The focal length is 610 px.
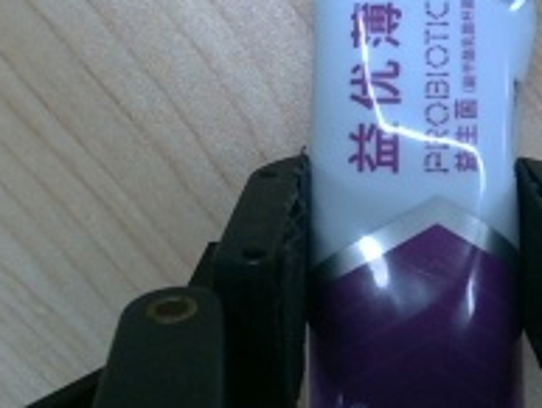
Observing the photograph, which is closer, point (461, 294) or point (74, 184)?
point (461, 294)

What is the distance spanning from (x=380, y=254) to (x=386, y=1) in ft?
0.117

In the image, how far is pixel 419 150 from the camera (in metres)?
0.082

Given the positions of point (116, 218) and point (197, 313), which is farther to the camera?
point (116, 218)

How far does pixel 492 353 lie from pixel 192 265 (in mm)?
56

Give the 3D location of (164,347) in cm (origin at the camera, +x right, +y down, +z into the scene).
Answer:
(-1.1, 1.5, 6.6)

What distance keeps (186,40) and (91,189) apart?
1.28 inches

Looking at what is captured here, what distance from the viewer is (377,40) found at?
84mm

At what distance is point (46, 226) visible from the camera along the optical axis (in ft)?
0.386

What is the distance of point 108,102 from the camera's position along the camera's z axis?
0.387 ft

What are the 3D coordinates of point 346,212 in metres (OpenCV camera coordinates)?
(0.011, 0.001, 0.084)

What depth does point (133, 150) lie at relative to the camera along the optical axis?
11.7cm

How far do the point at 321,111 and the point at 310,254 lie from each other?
0.021 meters

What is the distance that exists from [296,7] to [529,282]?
0.066 metres

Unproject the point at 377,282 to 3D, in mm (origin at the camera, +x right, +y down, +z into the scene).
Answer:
(14, 11, 81)

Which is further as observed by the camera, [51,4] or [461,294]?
[51,4]

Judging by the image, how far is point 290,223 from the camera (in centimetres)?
7.9

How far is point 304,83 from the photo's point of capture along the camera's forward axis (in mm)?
113

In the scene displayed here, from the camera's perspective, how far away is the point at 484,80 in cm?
8.2

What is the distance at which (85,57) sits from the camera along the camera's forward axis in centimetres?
11.9
